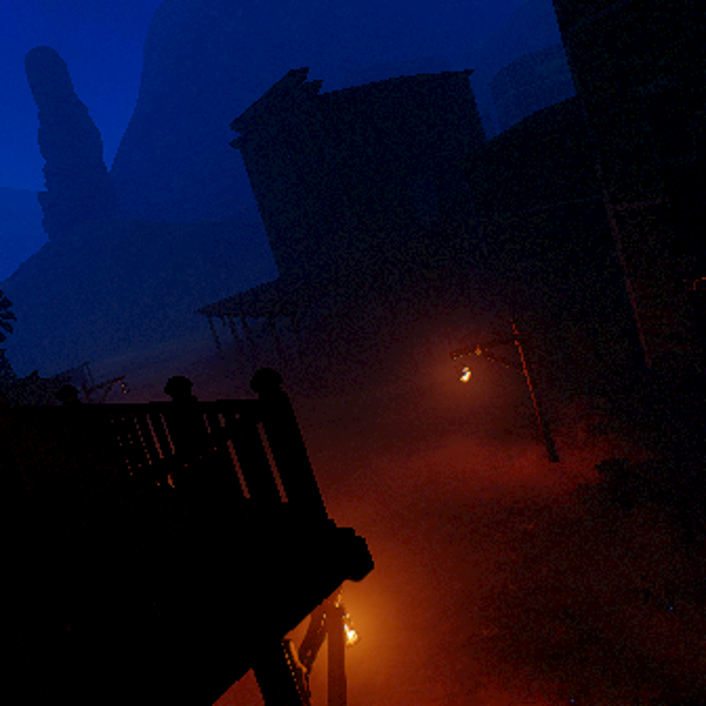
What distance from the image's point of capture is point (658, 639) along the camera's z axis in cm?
958

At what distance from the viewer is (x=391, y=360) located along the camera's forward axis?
95.8 feet

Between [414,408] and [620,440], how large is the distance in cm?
770

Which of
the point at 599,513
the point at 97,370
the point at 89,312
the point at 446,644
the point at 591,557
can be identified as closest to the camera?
the point at 446,644

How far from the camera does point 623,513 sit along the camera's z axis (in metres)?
12.7

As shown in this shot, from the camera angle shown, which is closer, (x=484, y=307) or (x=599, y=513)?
(x=599, y=513)

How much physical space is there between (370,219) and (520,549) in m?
18.4

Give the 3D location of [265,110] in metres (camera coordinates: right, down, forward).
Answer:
(-4.16, -11.63, 31.05)

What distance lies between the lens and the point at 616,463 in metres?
12.6

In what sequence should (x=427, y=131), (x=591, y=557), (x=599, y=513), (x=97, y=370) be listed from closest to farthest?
(x=591, y=557) < (x=599, y=513) < (x=427, y=131) < (x=97, y=370)

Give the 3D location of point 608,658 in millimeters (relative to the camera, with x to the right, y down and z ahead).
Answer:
(3429, 4064, 9541)

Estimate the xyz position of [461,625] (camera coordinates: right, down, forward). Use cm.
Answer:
(170, 425, 1111)

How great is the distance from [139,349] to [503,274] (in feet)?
154

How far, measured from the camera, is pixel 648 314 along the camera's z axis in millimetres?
15309

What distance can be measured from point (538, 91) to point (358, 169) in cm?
3750

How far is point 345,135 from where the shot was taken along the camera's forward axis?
90.6 feet

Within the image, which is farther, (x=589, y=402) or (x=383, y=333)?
(x=383, y=333)

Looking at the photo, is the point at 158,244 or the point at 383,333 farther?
the point at 158,244

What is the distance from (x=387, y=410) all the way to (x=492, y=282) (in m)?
7.50

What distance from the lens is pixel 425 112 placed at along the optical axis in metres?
29.3

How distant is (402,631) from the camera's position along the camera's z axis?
11.4m

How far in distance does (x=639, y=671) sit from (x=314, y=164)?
23.9 m

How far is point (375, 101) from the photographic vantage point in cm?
2813
